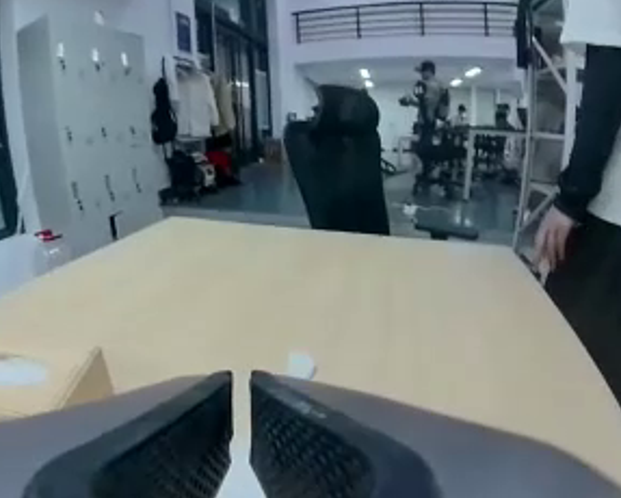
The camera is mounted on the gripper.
At what distance from the camera does the box near (14, 390) appear?
~21.2 cm.
Check whether the spot at pixel (288, 224) lies at a greater depth than the spot at pixel (22, 135).
Yes.
Distance from camera: which is greater, the spot at pixel (213, 1) or the spot at pixel (377, 388)?
The spot at pixel (213, 1).
What's farther from the viewpoint: the spot at pixel (351, 351) or the spot at pixel (35, 239)?
The spot at pixel (35, 239).
is the spot at pixel (394, 293) further away than 40 cm from cam
Yes.
I need the actual distance from the box near (14, 390) to the spot at pixel (351, 351), not the on-screen one.
~38.8 cm.
